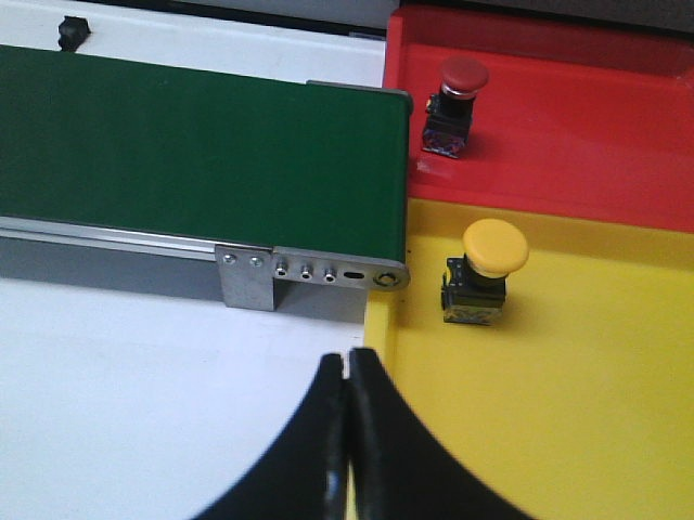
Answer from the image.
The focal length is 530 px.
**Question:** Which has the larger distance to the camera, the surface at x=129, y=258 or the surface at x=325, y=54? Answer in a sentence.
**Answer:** Of the surface at x=129, y=258 and the surface at x=325, y=54, the more remote from the camera is the surface at x=325, y=54.

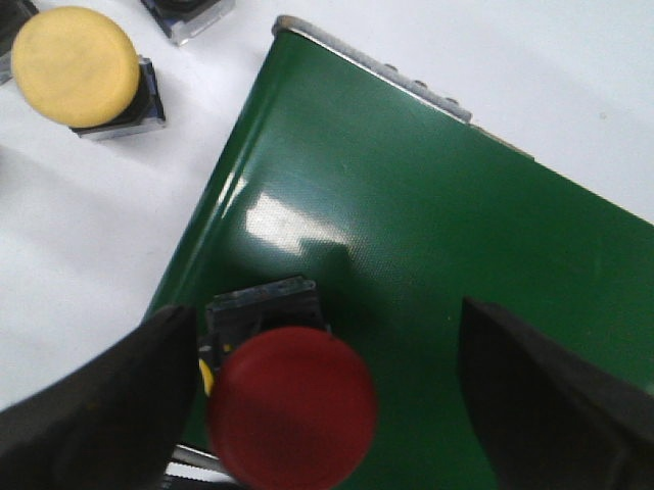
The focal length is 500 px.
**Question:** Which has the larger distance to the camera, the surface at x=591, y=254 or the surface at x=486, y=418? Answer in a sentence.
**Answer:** Of the surface at x=591, y=254 and the surface at x=486, y=418, the more remote from the camera is the surface at x=591, y=254.

